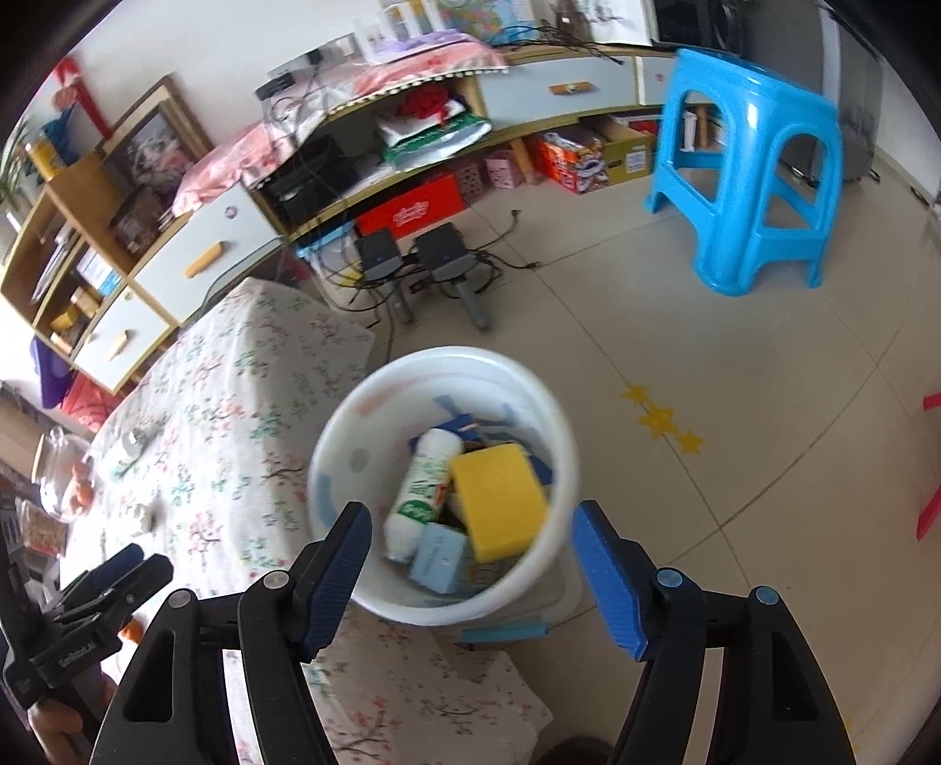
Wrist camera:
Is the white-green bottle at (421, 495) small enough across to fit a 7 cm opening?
yes
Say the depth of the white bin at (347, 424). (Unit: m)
around 0.271 m
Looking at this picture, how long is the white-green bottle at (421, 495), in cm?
around 11.8 cm
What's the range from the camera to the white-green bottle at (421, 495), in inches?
around 11.2 in
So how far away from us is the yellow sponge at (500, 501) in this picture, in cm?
around 26.3 cm
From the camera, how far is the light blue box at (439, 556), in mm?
around 258 mm
